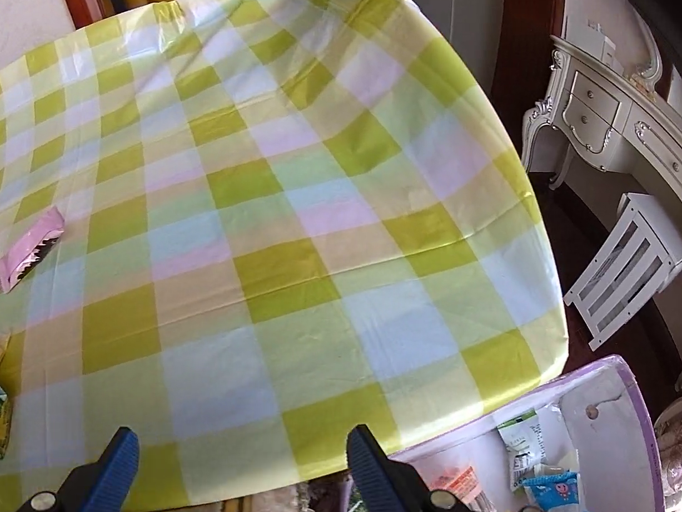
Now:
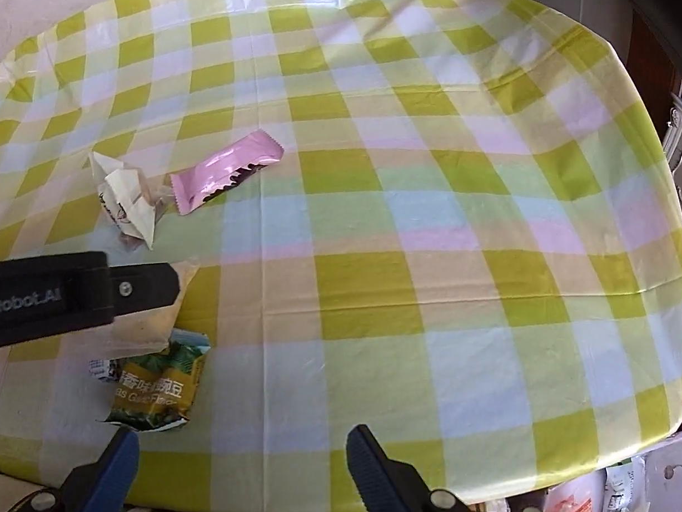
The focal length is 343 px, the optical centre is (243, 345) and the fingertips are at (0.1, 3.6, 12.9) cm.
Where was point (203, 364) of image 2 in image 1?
[12, 407]
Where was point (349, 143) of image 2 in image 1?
[134, 192]
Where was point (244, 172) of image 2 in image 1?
[42, 248]
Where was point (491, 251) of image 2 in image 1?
[244, 255]
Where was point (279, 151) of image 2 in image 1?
[62, 222]
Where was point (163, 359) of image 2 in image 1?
out of view
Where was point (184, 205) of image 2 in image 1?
[6, 285]
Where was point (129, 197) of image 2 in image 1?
out of view
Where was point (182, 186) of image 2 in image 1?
[4, 269]
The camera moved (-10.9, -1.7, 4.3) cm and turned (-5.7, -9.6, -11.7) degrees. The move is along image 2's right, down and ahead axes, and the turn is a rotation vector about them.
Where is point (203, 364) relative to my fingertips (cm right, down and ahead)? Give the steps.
Match in image 1: (12, 407)
Lens distortion: too large to triangulate
Depth ≈ 18.1 cm
Right of the camera = (x - centre x) · depth / focal length = (203 - 243) · 18.1 / 343 = -2.1 cm
Down from the camera = (y - centre y) · depth / focal length = (364 - 345) · 18.1 / 343 = 1.0 cm
From the fingertips = (right, down, depth) - fingertips = (-2.1, 1.0, 18.1) - (0.1, 3.6, 12.9) = (-2.2, -2.6, 5.2) cm
Is that point where the fingertips would close? no
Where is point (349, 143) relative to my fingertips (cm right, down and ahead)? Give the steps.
Match in image 1: (134, 192)
Lens distortion: too large to triangulate
Depth ≈ 23.8 cm
Right of the camera ≈ 8.7 cm
Down from the camera ≈ -16.6 cm
From the fingertips = (right, down, depth) - fingertips = (8.7, -16.6, 23.8) - (0.1, 3.6, 12.9) = (8.6, -20.2, 10.9) cm
Is that point where the fingertips would close? no
